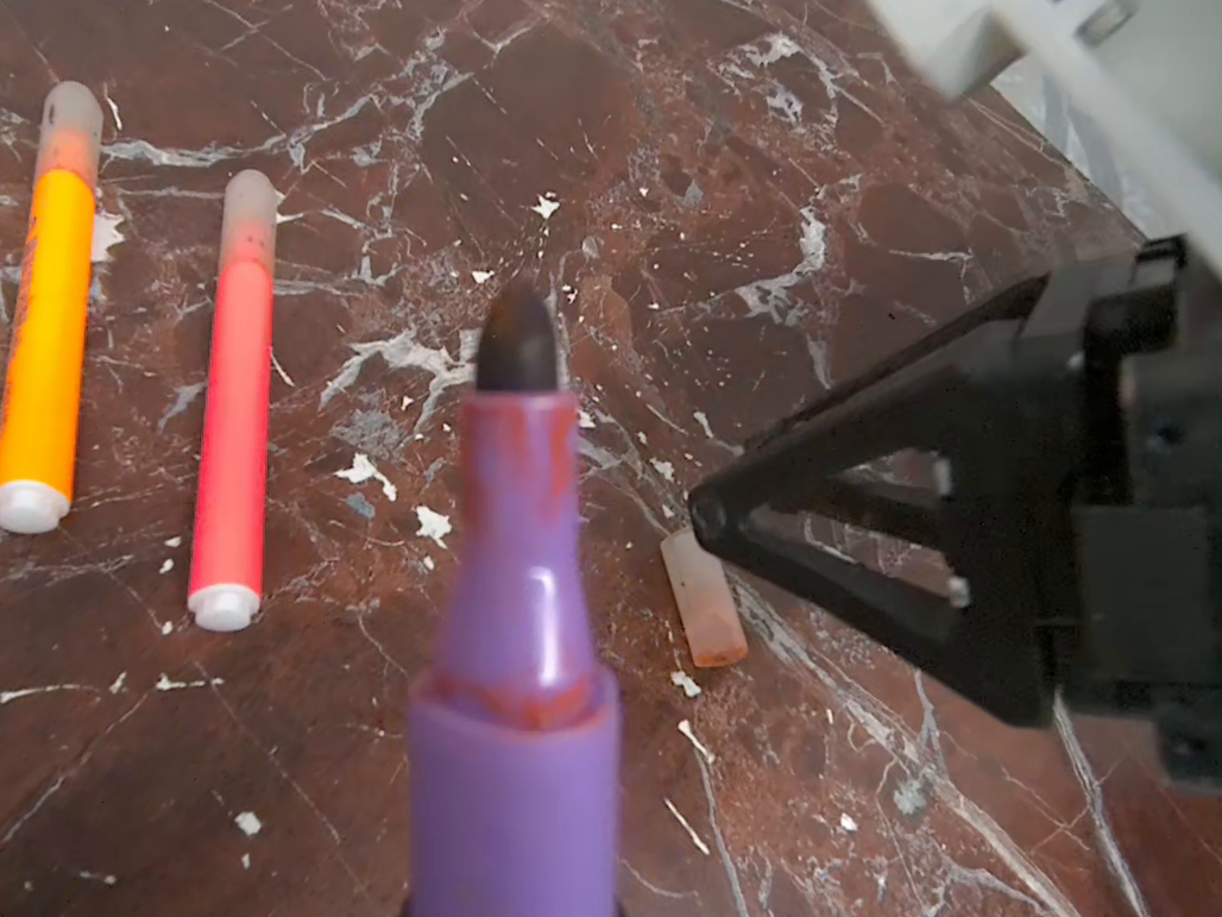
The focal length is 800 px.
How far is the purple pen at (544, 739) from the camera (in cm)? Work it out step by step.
Real size: about 1.4 cm
Opposite edges: (408, 739), (618, 739)
Apparent size = 618 - 408 = 210 px
Distance = focal length * real size / apparent size = 800 * 1.4 / 210 = 5.3 cm
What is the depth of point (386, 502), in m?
0.22
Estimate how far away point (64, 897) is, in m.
0.15
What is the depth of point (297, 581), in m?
0.20
